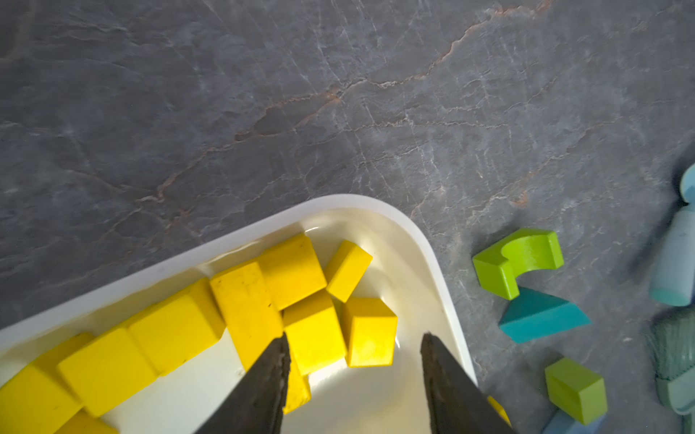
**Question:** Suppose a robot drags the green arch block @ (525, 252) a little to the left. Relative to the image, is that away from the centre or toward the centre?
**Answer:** Toward the centre

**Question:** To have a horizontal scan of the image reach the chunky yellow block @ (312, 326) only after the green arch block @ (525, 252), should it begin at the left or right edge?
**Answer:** Right

